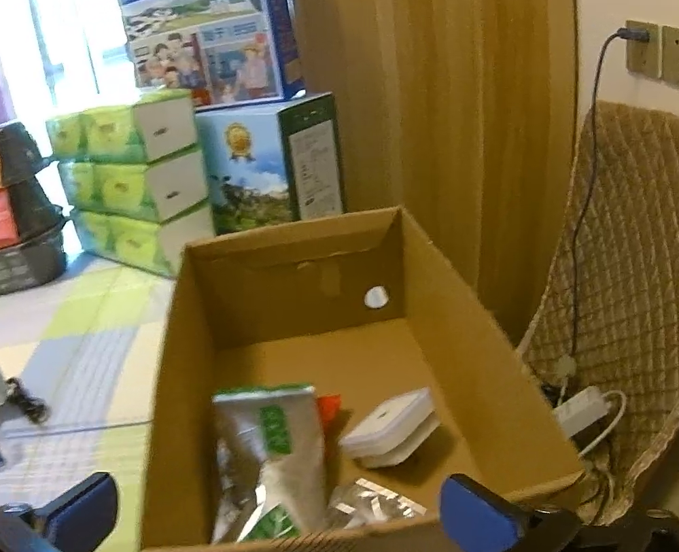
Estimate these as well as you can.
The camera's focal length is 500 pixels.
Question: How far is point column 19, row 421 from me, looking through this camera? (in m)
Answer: approximately 0.451 m

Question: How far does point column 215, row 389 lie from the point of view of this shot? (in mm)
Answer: approximately 460 mm

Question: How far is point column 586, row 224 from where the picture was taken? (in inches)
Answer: approximately 31.2 in

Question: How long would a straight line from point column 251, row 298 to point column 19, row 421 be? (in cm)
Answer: approximately 28.8 cm

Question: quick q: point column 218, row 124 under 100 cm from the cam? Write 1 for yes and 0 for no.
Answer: 1

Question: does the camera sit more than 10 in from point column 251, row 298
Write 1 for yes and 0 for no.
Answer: 1

